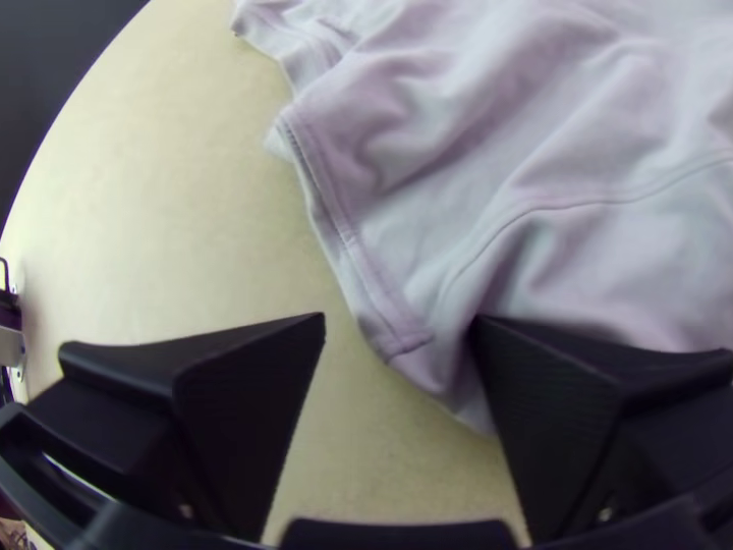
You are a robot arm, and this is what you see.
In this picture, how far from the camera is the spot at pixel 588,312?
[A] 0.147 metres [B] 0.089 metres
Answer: B
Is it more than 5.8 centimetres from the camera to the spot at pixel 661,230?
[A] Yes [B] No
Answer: A
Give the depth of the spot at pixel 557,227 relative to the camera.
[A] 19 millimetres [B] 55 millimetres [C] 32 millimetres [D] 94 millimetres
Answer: D
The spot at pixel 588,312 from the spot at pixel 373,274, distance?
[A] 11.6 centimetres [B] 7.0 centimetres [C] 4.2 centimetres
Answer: B
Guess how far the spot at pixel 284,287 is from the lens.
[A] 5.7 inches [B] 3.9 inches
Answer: A
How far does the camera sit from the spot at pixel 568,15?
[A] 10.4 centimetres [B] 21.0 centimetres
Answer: A
